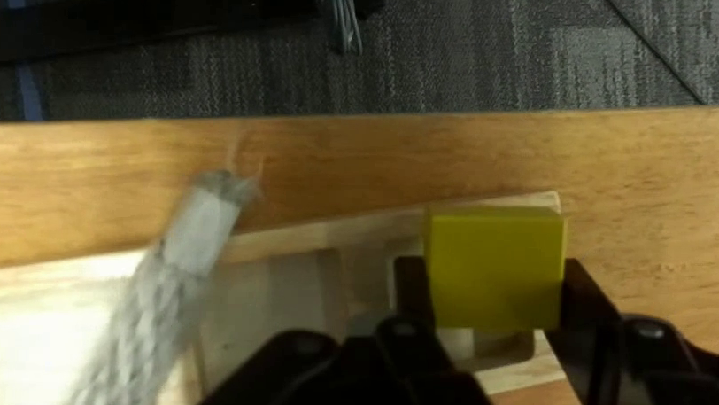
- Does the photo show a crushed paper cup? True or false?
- False
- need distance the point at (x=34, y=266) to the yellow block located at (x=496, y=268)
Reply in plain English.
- Measured in 3D, the distance from the point at (x=34, y=266) to the yellow block located at (x=496, y=268) is 4.2 inches.
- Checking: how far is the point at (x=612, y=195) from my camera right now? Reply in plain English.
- The depth of the point at (x=612, y=195) is 7.8 inches.
